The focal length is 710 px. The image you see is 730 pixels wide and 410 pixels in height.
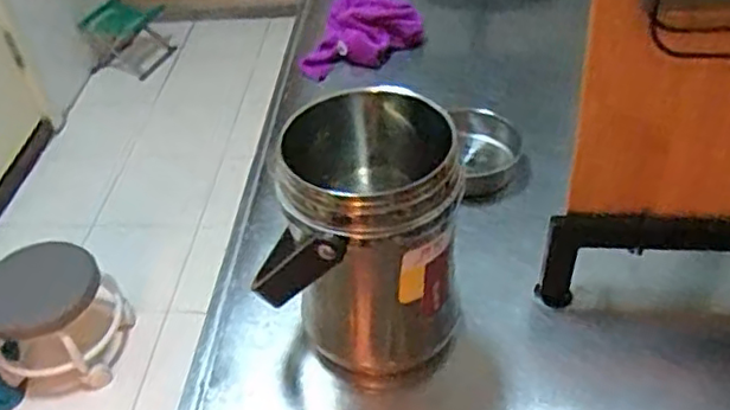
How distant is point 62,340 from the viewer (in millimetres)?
1561

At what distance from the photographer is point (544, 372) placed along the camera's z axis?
1.936 ft

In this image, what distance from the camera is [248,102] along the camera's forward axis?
2.591 m

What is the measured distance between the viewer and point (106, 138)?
2.600 meters

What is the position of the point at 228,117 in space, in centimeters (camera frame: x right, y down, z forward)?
(-49.3, -31.3, 258.8)

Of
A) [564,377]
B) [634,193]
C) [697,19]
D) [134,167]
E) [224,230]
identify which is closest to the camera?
[697,19]

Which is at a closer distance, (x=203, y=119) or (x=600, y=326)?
(x=600, y=326)

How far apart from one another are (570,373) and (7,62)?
223.5 cm

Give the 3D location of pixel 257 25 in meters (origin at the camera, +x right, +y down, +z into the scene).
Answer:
(-0.426, -0.711, 2.867)

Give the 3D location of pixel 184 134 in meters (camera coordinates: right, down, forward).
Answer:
(-0.651, -0.253, 2.583)

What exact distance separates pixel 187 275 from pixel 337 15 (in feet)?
4.129

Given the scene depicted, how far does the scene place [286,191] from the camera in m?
0.493

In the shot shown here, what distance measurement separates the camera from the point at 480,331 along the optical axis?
0.625 meters

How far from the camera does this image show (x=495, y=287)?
0.665 meters

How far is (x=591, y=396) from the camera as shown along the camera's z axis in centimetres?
57.5

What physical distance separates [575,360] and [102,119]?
2.415m

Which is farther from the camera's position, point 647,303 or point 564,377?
point 647,303

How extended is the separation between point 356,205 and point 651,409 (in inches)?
11.81

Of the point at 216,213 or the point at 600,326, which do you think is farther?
the point at 216,213

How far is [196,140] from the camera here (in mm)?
2546

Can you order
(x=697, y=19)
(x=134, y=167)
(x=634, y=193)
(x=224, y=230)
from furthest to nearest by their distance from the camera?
1. (x=134, y=167)
2. (x=224, y=230)
3. (x=634, y=193)
4. (x=697, y=19)

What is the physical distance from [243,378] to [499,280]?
0.251 m

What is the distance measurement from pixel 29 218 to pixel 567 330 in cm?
202.8
